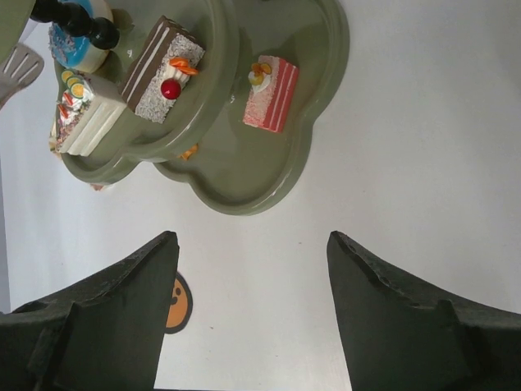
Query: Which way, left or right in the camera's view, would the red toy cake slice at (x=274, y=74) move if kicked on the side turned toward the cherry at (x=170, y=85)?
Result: Right
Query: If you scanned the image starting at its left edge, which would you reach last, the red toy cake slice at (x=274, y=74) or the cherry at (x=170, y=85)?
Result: The red toy cake slice
